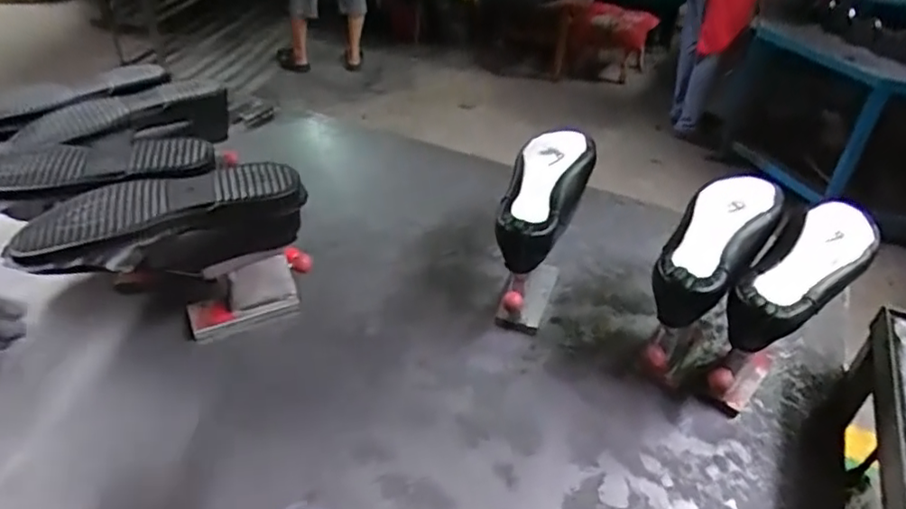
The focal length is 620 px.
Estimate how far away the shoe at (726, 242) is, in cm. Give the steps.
Opposite edges: (761, 177), (660, 323)
Real size across the line of sight: about 22.0 cm
Size in pixels = sqrt((761 - 660)^2 + (323 - 177)^2) = 178 px
Depth = focal length * real size / size in pixels = 620 * 22.0 / 178 = 76.6 cm
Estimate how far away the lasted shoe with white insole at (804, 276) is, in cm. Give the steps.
Opposite edges: (728, 339), (870, 215)
Real size across the line of sight: about 22.3 cm
Size in pixels = sqrt((870 - 728)^2 + (339 - 215)^2) = 189 px
Depth = focal length * real size / size in pixels = 620 * 22.3 / 189 = 73.2 cm
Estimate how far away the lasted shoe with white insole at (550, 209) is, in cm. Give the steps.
Opposite edges: (570, 128), (510, 272)
Real size across the line of sight: about 21.4 cm
Size in pixels = sqrt((570 - 510)^2 + (272 - 128)^2) = 156 px
Depth = focal length * real size / size in pixels = 620 * 21.4 / 156 = 85.1 cm
